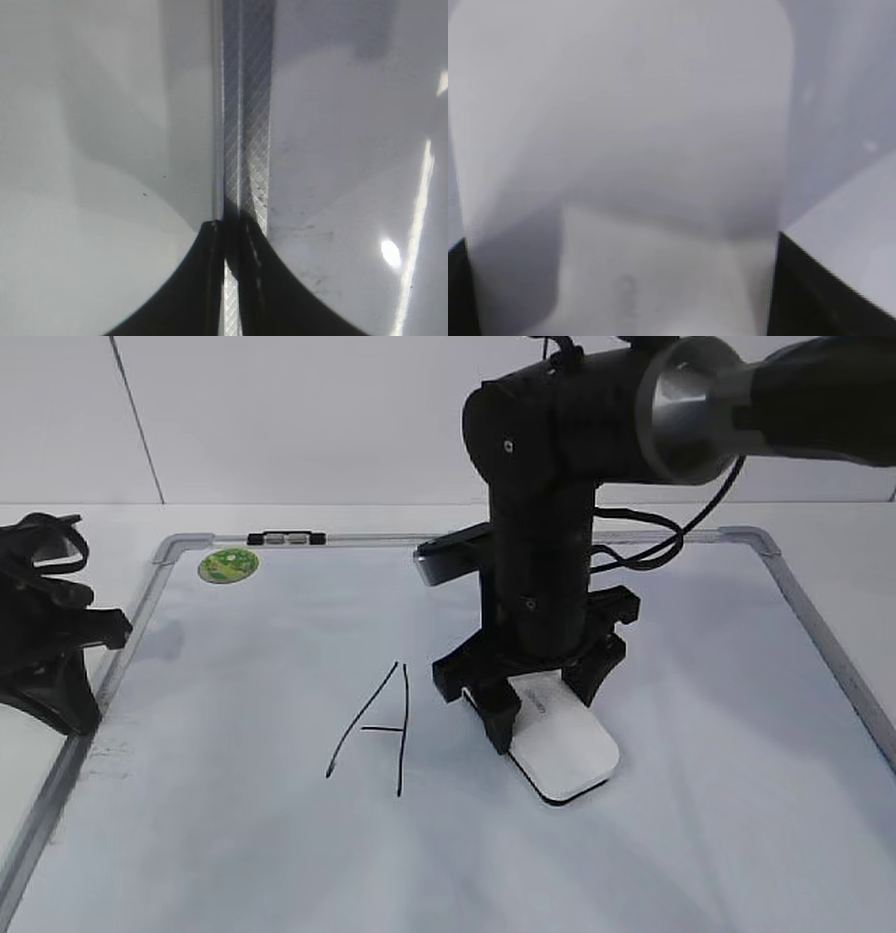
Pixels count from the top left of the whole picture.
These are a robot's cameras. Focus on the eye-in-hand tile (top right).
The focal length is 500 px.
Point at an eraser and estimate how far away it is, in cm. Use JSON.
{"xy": [615, 153], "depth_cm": 9.3}
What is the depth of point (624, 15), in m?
0.086
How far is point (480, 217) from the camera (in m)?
0.097
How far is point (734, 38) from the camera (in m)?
0.087
